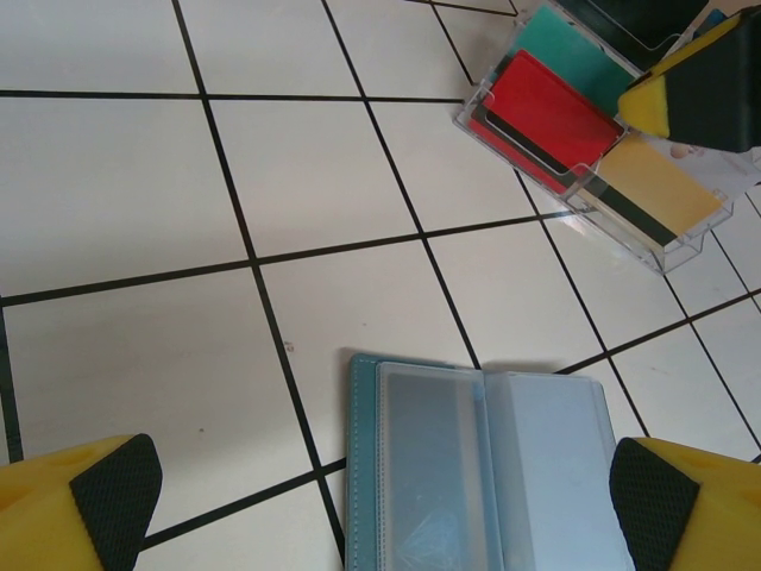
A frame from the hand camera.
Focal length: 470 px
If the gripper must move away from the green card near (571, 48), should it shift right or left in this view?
left
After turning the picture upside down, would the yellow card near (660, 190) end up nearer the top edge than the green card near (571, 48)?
yes
